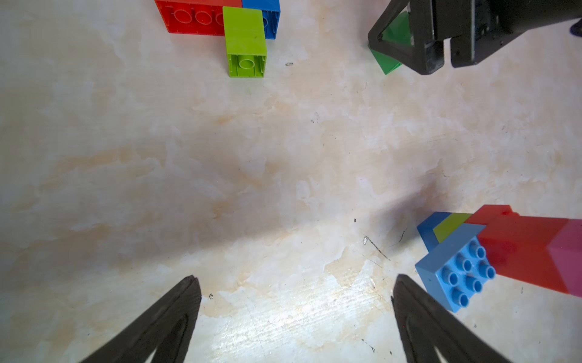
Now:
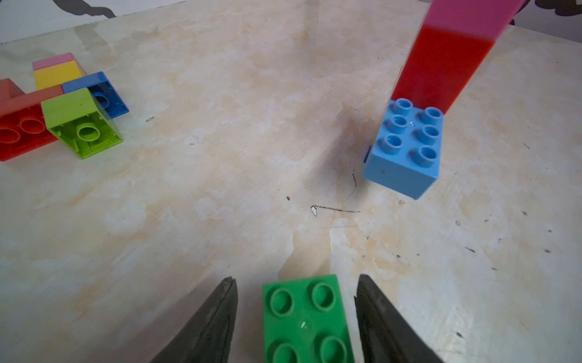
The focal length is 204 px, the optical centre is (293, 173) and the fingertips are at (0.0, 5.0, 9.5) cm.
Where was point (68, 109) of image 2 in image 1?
[245, 38]
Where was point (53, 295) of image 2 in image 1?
[202, 193]
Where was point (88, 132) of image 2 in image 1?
[246, 62]
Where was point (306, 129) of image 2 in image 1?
[397, 168]
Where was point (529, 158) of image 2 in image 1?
[514, 299]
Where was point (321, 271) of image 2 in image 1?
[347, 280]
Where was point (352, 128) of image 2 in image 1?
[429, 192]
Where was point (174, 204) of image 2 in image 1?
[284, 173]
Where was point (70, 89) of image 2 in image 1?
[248, 6]
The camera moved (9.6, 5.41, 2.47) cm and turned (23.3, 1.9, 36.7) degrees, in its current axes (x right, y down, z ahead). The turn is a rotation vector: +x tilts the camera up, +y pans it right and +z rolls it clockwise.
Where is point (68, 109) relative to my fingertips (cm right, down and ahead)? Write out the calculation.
Same point in image 1: (245, 38)
Lens distortion: small
With the camera's turn undone = (245, 38) rotated by (-23.3, -1.9, -36.7) degrees = (205, 179)
Shift in x = 205 - 68 = 137 px
Pixels from centre = 205 - 293 = -88 px
Depth = (focal length * move right - pixels from centre * move ahead) / shift = (204 * 9.6 - (-88) * 2.47) / 137 = (1958.4 - (-217.36)) / 137 = 2175.76 / 137 = 15.9 cm
Right of the camera ~ -17.6 cm
Down from the camera ~ -4.7 cm
Offset = (right, down, depth) - fingertips = (-17.6, -4.7, 15.9) - (0.0, 5.0, 9.5) = (-17.6, -9.7, 6.4) cm
Between the fingers? no
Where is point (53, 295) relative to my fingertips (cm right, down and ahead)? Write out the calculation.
Same point in image 1: (202, 193)
Lens distortion: small
With the camera's turn undone = (202, 193) rotated by (-23.3, -1.9, -36.7) degrees = (241, 349)
Shift in x = 241 - 53 = 188 px
Pixels from centre = 241 - 293 = -52 px
Depth = (focal length * move right - pixels from centre * move ahead) / shift = (204 * 9.6 - (-52) * 2.47) / 188 = (1958.4 - (-128.44)) / 188 = 2086.84 / 188 = 11.1 cm
Right of the camera ~ -13.1 cm
Down from the camera ~ 6.2 cm
Offset = (right, down, depth) - fingertips = (-13.1, 6.2, 11.1) - (0.0, 5.0, 9.5) = (-13.1, 1.2, 1.6) cm
Between the fingers? no
